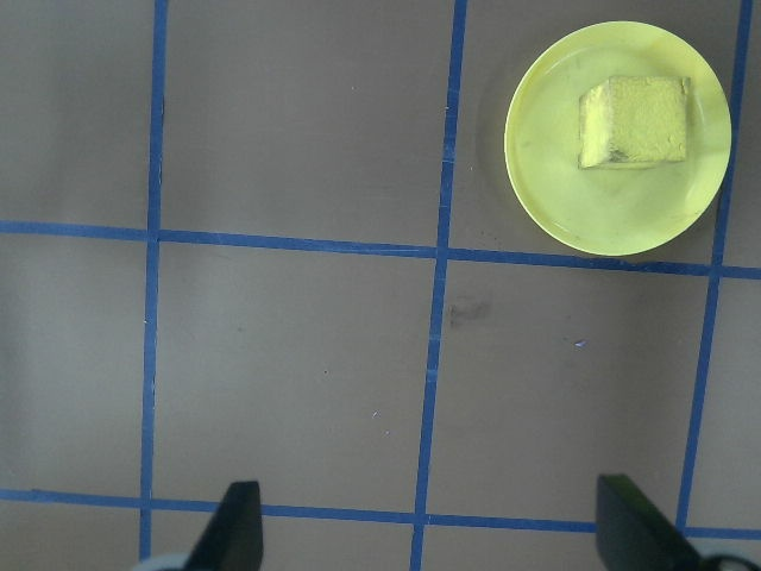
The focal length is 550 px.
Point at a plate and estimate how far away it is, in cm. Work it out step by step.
Position in the image: (609, 213)
Endpoints: (504, 138), (730, 138)
Size in the image = 730 − 504 = 226 px
Physical size ≈ 18.4 cm
Depth = focal length × physical size / size in the image = 550 × 18.4 / 226 = 44.8 cm
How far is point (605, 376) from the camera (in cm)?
48.5
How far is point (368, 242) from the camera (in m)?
0.468
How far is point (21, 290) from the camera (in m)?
0.468
